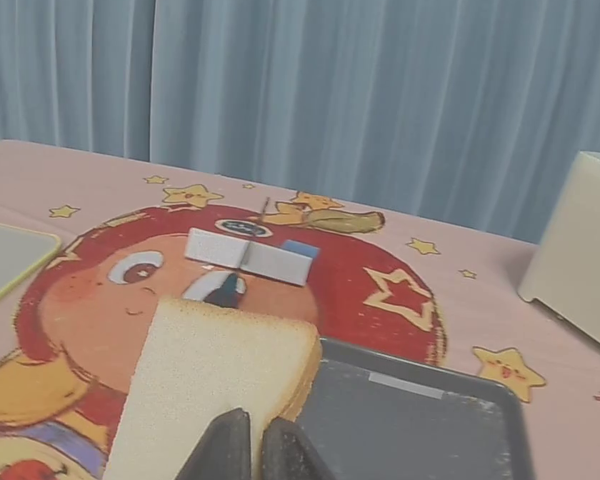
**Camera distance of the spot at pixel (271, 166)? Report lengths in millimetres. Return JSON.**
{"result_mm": 1099}

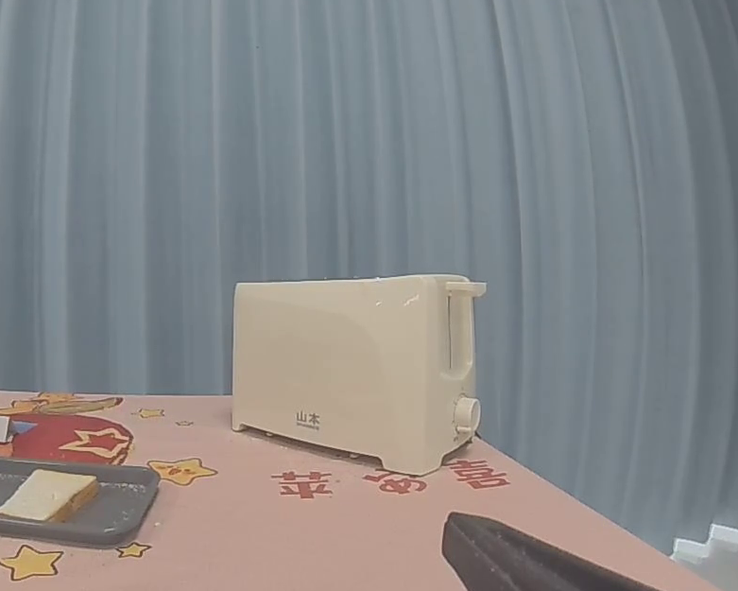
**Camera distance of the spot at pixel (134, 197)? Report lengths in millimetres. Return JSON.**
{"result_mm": 1076}

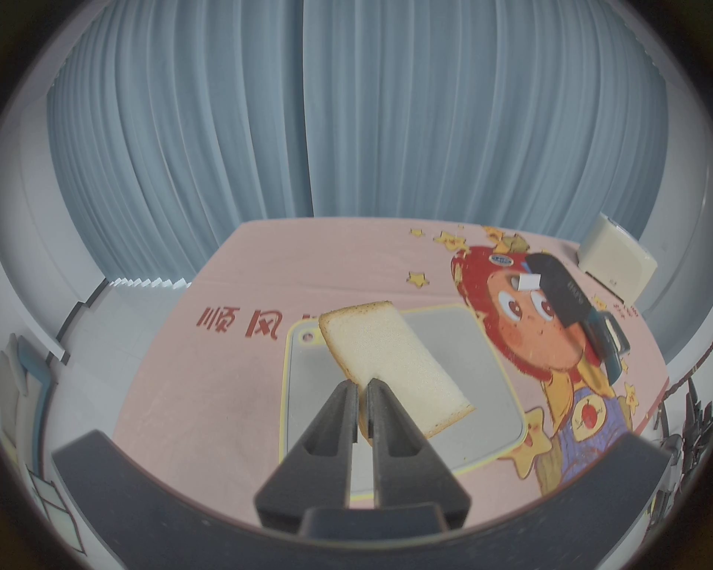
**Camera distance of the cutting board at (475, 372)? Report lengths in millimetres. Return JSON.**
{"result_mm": 194}

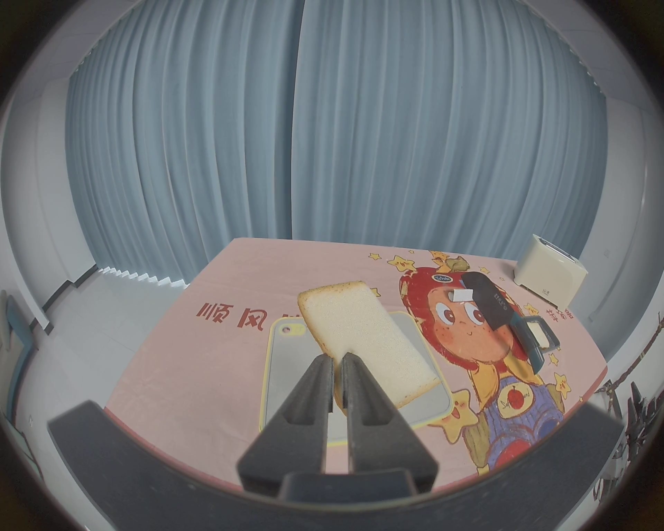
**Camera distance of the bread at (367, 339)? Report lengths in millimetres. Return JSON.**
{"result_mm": 87}

